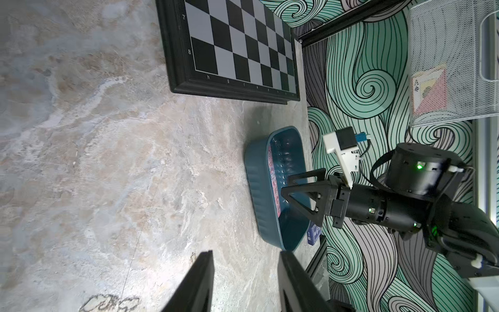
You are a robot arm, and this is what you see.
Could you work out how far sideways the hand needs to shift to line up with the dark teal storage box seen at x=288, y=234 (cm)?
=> right 10.1
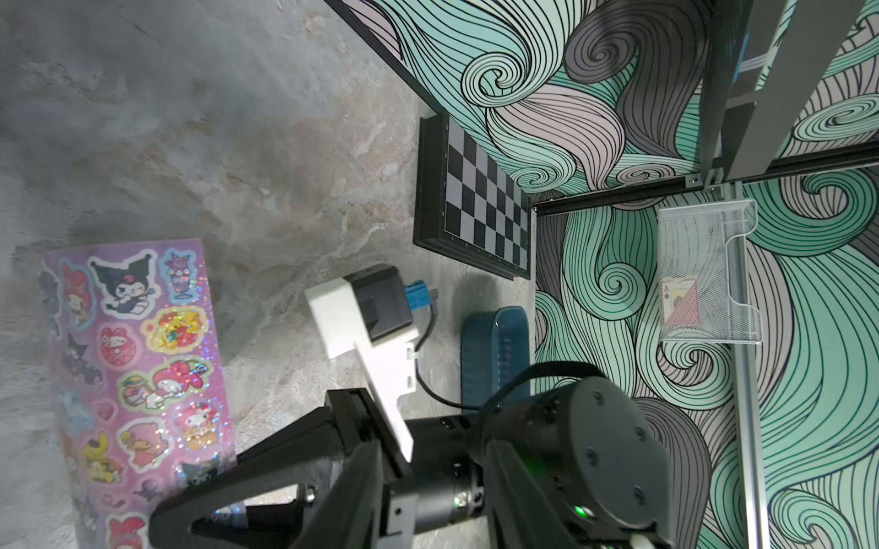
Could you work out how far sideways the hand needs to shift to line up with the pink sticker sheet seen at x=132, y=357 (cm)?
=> left 12.1
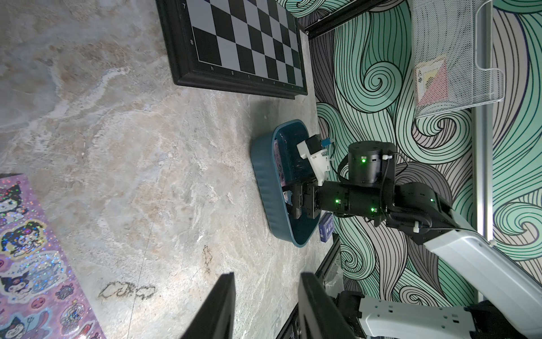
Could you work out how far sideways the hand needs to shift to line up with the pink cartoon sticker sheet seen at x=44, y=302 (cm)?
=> left 19.5
